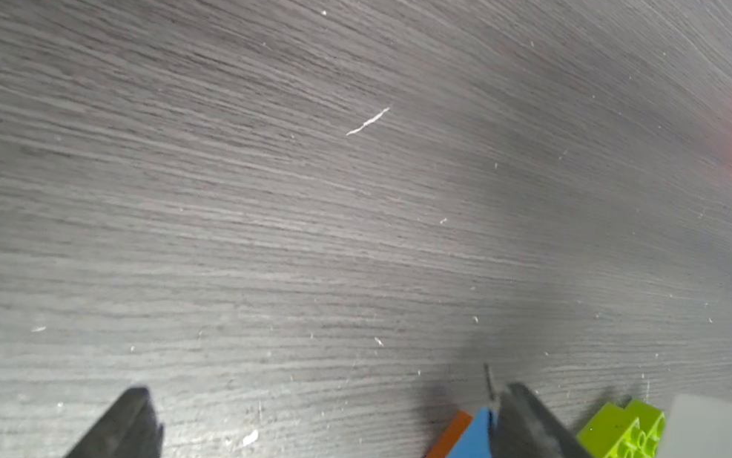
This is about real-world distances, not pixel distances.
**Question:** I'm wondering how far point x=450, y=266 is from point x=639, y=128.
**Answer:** 0.18 m

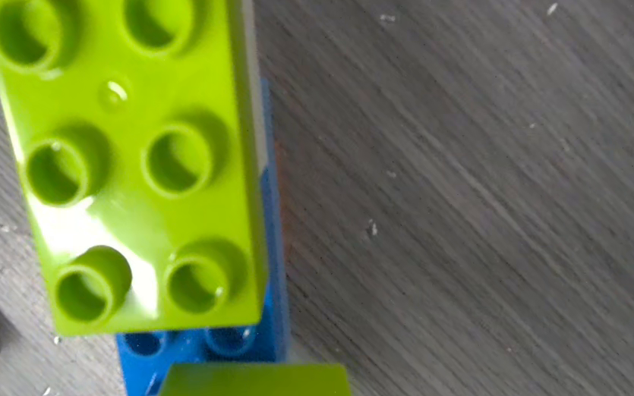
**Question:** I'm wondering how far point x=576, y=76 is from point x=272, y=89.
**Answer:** 0.08 m

